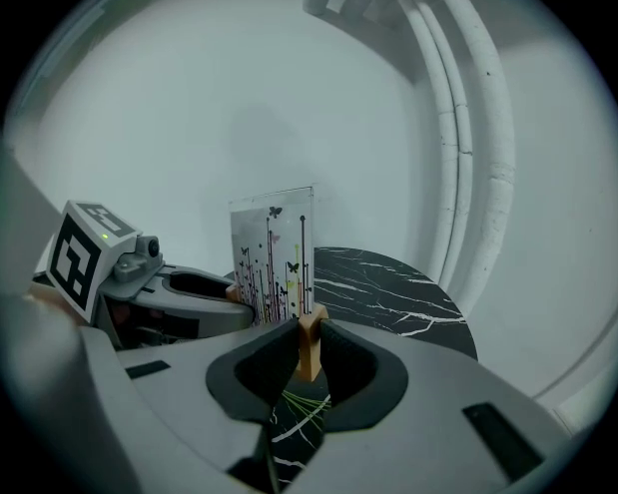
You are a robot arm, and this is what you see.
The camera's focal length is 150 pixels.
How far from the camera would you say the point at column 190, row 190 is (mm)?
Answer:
532mm
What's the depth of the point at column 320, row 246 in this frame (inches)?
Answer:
27.8in
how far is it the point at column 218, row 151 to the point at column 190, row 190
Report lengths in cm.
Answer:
20.5cm
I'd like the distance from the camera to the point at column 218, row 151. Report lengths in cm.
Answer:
50.3cm
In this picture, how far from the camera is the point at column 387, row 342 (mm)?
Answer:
67mm
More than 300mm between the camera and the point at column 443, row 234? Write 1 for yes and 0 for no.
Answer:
1
